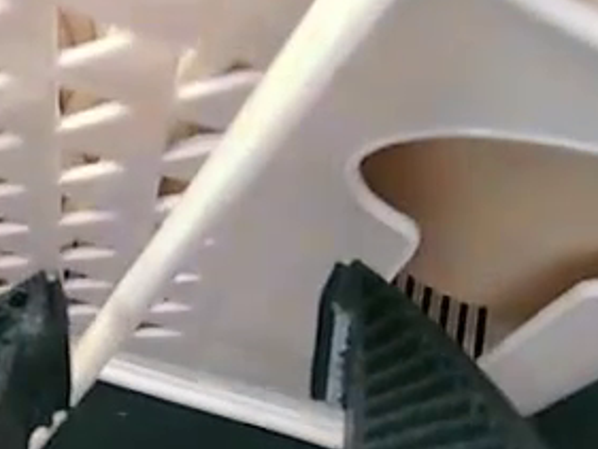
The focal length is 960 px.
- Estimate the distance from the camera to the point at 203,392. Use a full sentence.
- As far as I can tell, the point at 203,392 is 8.3 inches from the camera.
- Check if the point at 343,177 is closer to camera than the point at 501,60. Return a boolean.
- false
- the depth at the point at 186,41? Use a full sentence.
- The point at 186,41 has a depth from the camera of 4.5 inches.
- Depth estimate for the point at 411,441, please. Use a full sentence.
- In this image, the depth of the point at 411,441 is roughly 4.1 inches.
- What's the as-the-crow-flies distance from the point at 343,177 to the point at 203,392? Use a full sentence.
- The segment joining the point at 343,177 and the point at 203,392 has a length of 3.7 inches.
